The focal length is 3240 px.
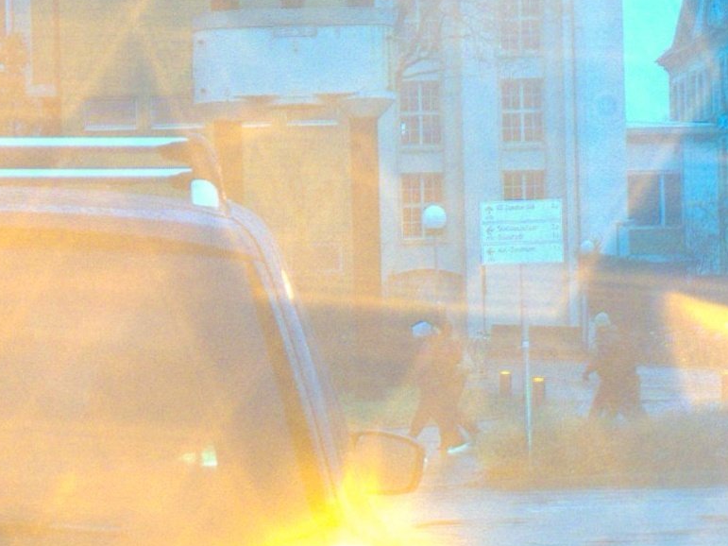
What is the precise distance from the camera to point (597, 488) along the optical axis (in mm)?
12703

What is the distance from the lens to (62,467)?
15.6 ft

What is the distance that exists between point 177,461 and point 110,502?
11cm

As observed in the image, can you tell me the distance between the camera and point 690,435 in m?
12.7

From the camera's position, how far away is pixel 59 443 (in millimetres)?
4772

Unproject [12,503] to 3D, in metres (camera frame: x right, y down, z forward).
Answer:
(-0.52, 0.34, 4.74)

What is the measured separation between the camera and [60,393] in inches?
186

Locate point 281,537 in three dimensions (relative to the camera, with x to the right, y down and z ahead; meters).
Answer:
(-0.12, 0.38, 4.68)

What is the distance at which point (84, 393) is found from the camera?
4742 mm

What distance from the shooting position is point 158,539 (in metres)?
4.77

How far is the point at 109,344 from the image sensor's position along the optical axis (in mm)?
4742

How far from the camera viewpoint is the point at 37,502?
4753 mm

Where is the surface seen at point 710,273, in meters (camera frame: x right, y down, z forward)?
(1.35, 0.00, 12.69)
